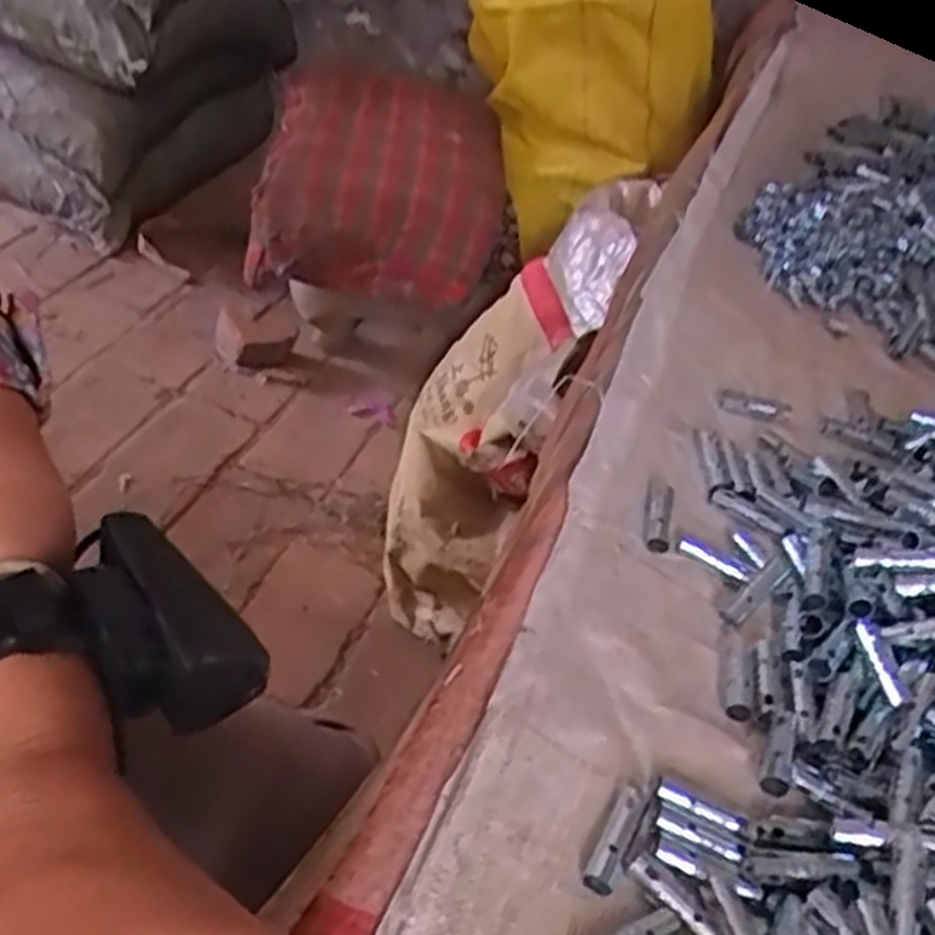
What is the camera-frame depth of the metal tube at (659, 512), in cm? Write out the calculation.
Edge pixels: (661, 482), (655, 553)
Real size across the line of sight ~ 3.4 cm
Size in the image = sqrt((661 - 655)**2 + (553 - 482)**2) = 71 px
Focal length ~ 990 px
Distance = focal length * real size / size in the image = 990 * 3.4 / 71 = 47.4 cm
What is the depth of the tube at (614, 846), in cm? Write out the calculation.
Edge pixels: (637, 787), (593, 892)
Real size across the line of sight ~ 3.9 cm
Size in the image = sqrt((637 - 593)**2 + (892 - 787)**2) = 114 px
Distance = focal length * real size / size in the image = 990 * 3.9 / 114 = 33.9 cm
